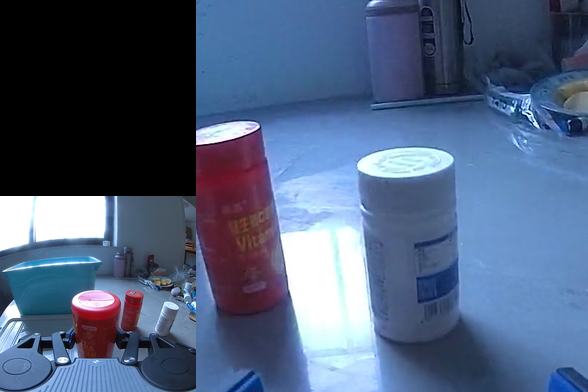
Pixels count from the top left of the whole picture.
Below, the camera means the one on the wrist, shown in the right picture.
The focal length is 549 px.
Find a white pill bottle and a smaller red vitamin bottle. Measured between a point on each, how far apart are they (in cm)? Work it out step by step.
White pill bottle: at (410, 243), depth ≈ 25.8 cm
Smaller red vitamin bottle: at (236, 217), depth ≈ 29.2 cm
Gap in the image plane ≈ 9.8 cm
Depth gap = 29.2 − 25.8 = 3.4 cm
Straight-line distance = √(gap in the image plane² + depth gap²) = √(9.8² + 3.4²) = 10.4 cm
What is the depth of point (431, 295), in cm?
27.2
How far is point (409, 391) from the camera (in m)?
0.254
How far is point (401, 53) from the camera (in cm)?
80.5
